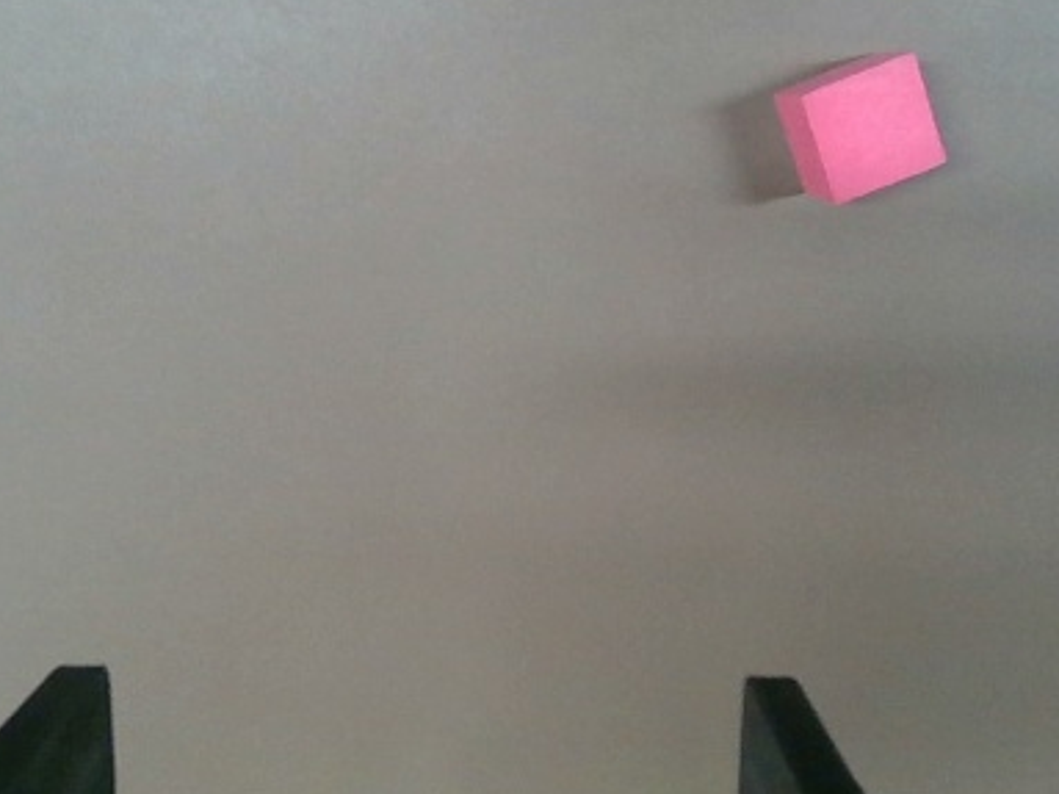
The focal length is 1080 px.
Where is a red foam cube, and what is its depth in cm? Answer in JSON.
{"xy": [858, 123], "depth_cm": 53.7}
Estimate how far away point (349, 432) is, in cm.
64.3
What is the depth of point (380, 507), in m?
0.654
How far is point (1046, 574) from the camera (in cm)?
65.4
